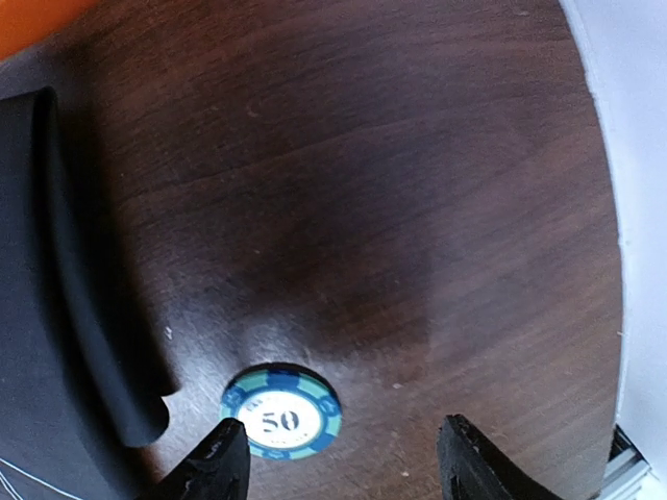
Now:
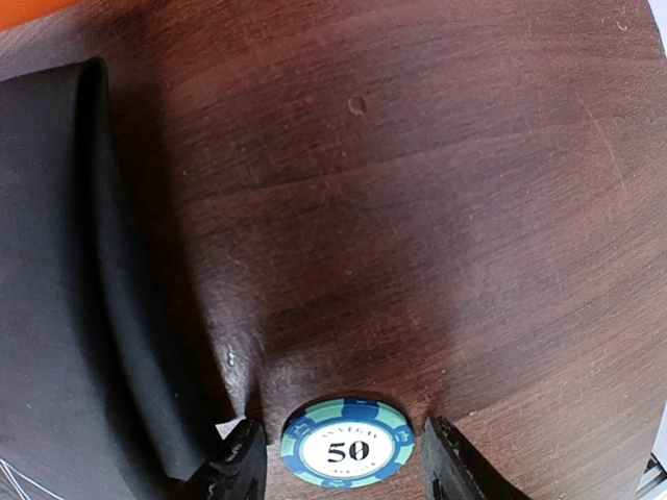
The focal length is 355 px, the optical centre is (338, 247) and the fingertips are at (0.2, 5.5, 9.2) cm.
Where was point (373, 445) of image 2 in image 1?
[301, 415]
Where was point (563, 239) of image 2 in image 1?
[464, 214]
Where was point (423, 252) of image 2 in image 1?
[320, 232]
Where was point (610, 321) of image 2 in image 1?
[532, 295]
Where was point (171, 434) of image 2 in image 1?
[122, 403]
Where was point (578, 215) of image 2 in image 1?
[479, 191]
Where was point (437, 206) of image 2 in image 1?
[330, 190]
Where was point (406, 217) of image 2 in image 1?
[302, 200]
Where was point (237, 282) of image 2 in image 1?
[167, 264]
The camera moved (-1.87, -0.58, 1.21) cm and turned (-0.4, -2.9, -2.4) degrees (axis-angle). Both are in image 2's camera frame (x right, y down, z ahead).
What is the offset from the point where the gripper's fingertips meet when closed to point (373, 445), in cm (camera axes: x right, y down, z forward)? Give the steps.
In image 1: (301, 415)
Lens distortion: too large to triangulate
Depth by eye ~ 9.0 cm
Right of the camera ~ 1.0 cm
Down from the camera ~ 5.6 cm
Offset = (right, down, depth) - fingertips = (1.0, 5.6, 9.0) - (0.2, 5.5, 9.2) = (0.8, 0.1, -0.2) cm
Between the fingers? yes
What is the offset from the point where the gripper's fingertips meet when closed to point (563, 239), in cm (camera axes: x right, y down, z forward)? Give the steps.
In image 1: (464, 214)
Lens distortion: too large to triangulate
Depth by eye ~ 8.0 cm
Right of the camera ~ 5.9 cm
Down from the camera ~ -0.2 cm
Offset = (right, down, depth) - fingertips = (5.9, -0.2, 8.0) - (0.2, 5.5, 9.2) = (5.7, -5.7, -1.2) cm
Between the fingers? no
